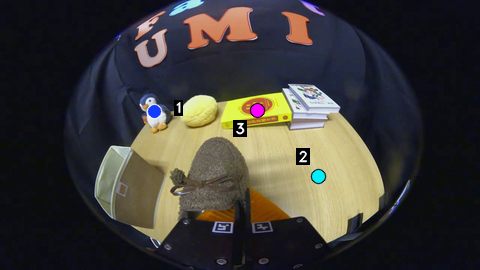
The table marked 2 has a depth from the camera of 29.2 cm.
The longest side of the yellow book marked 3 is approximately 26.4 cm.
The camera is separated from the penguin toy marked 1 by 48.6 cm.
